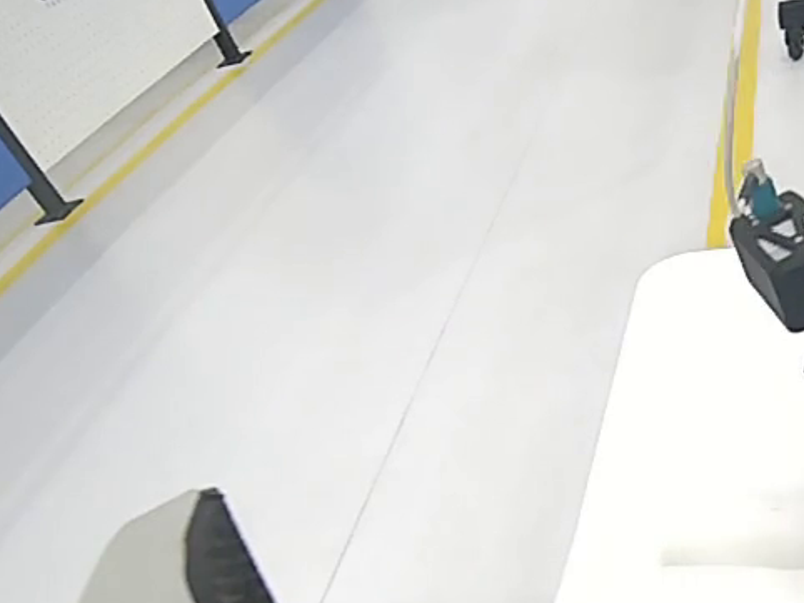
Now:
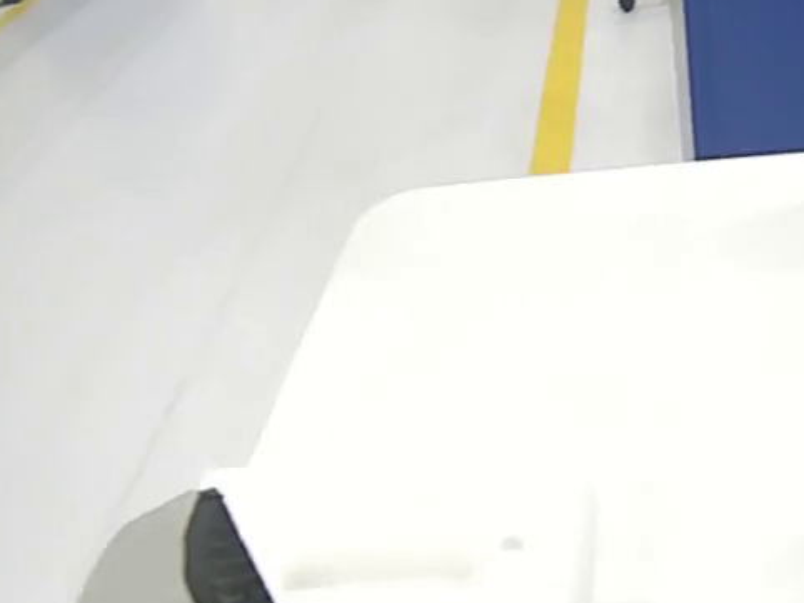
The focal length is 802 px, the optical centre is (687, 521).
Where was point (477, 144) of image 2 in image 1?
[660, 189]
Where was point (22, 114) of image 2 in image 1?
[252, 164]
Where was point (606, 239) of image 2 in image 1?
out of view
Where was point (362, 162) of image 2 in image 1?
[556, 208]
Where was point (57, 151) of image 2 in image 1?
[286, 198]
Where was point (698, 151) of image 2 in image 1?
out of view
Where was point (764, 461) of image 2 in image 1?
out of view
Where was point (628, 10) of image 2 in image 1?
[797, 59]
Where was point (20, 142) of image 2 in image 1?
[253, 190]
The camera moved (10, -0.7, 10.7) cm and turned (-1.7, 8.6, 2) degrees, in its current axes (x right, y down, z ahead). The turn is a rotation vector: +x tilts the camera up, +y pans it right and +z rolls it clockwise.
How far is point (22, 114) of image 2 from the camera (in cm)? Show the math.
Match in image 1: (252, 164)
Lens distortion: too large to triangulate
Depth: about 237.9 cm
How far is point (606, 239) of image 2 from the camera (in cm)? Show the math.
Match in image 1: out of view, so can't triangulate
Depth: about 59.0 cm
